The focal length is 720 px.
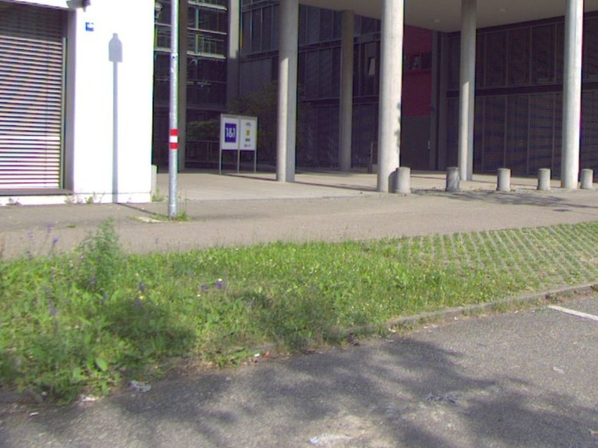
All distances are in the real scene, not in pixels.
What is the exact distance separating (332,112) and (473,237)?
3445 cm

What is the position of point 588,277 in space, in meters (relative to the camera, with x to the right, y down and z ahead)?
(3.20, 0.57, 7.72)

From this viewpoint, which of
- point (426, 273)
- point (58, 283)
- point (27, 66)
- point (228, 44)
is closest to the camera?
point (58, 283)

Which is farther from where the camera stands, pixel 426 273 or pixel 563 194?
pixel 563 194

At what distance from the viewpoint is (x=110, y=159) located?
1254cm

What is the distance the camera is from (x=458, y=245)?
9102 mm

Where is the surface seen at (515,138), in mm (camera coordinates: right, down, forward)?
(10182, -3841, 32601)

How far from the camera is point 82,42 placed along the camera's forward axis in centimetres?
1206

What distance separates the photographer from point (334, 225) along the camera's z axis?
411 inches

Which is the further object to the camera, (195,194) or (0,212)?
(195,194)

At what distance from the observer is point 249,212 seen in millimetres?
11713

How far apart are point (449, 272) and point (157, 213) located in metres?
5.61

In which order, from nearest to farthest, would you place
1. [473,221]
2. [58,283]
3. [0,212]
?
[58,283], [0,212], [473,221]

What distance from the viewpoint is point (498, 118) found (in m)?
33.3

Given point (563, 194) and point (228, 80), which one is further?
point (228, 80)

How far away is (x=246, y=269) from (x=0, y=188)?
6.90 metres

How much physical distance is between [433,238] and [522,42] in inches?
995

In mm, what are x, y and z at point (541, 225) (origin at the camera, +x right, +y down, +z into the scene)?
(3934, 27, 11329)

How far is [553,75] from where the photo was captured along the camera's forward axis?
1220 inches

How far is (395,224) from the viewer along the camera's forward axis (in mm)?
10671

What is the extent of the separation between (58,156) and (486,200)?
348 inches

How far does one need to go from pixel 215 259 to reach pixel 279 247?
937 millimetres

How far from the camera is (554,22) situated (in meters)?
30.5
